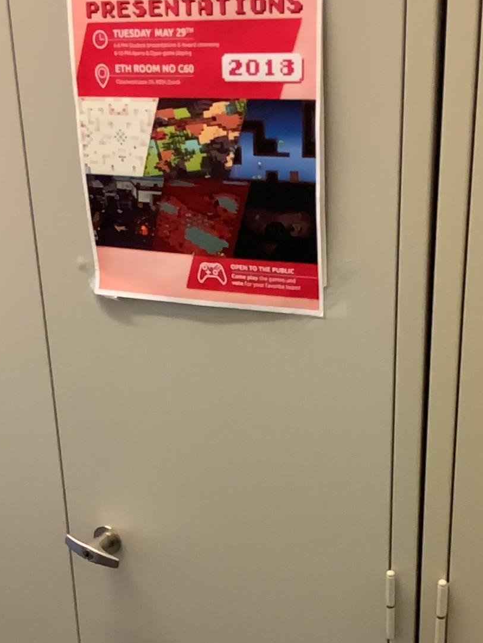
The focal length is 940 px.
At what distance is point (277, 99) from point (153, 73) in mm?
150

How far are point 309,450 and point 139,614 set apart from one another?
388 mm

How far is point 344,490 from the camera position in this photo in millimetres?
1086

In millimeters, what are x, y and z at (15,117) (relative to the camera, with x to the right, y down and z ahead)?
(-268, -241, 1165)

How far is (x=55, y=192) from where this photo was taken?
1.17 metres

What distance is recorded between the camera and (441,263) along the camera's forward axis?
0.96 meters

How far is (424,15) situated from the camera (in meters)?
0.91

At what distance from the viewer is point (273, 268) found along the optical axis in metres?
1.05

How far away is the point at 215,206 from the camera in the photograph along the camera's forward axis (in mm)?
1060

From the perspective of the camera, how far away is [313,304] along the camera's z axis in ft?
3.42

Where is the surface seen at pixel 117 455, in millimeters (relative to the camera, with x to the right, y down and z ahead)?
(-161, 174, 1232)

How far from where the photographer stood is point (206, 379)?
1.14 meters

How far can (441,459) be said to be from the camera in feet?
3.33

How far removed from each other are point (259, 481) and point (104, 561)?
293 millimetres

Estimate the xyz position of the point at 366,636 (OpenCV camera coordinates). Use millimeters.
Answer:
(153, 388, 1127)
